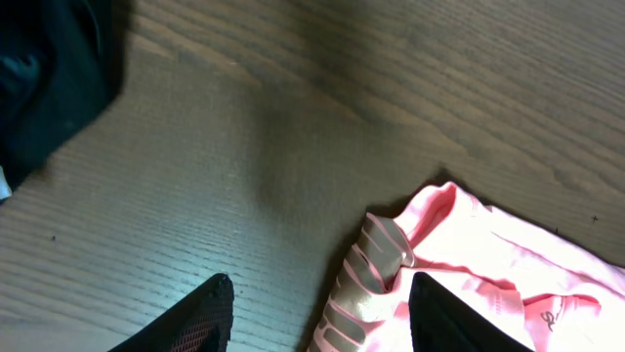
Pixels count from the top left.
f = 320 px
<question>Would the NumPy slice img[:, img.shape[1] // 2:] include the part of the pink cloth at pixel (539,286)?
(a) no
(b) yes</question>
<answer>b</answer>
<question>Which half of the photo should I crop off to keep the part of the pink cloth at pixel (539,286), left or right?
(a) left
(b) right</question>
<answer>a</answer>
